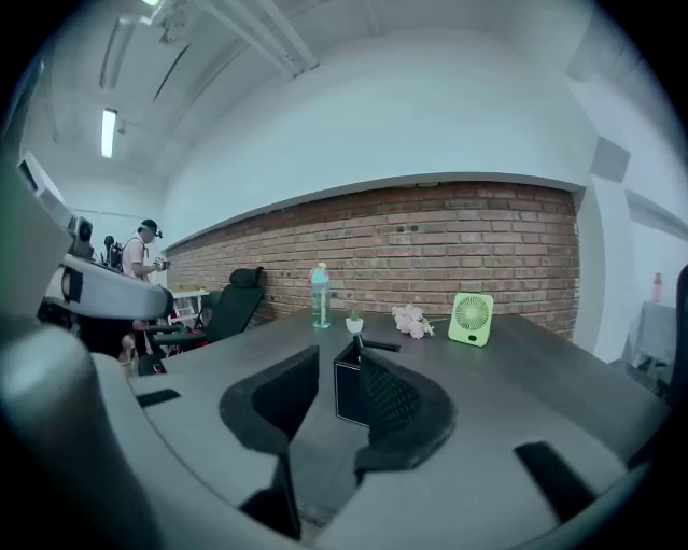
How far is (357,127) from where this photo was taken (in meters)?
0.72

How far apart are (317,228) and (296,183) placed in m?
0.31

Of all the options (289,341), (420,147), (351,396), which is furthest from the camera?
(420,147)

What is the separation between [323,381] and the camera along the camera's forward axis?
1.115 ft

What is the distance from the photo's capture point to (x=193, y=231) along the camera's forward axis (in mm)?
1492

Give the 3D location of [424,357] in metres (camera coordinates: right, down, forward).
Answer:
(0.232, 0.239, 0.413)

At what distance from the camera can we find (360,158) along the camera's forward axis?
73.2 cm

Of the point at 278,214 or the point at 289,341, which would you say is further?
the point at 278,214

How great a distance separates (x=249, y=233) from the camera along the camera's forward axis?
124.6 centimetres

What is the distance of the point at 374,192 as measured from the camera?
84.6 centimetres

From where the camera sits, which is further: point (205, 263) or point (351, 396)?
point (205, 263)

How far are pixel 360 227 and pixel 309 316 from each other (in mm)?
560

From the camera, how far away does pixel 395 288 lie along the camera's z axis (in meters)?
0.83

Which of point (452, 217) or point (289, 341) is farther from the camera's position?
point (452, 217)

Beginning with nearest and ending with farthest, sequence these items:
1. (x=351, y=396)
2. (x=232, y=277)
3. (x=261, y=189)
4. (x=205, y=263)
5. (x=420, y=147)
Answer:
1. (x=351, y=396)
2. (x=420, y=147)
3. (x=261, y=189)
4. (x=232, y=277)
5. (x=205, y=263)

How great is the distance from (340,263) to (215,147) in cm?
214.9

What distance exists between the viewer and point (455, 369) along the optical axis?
1.093ft

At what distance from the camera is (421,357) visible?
1.356 ft

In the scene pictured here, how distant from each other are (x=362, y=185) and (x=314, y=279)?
0.54 metres

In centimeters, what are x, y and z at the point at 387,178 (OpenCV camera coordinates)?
(20.6, -46.1, 69.2)

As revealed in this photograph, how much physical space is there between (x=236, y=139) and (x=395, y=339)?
83.76 inches

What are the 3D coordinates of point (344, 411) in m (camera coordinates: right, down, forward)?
(0.000, 0.227, 0.224)

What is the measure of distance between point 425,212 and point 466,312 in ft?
1.75
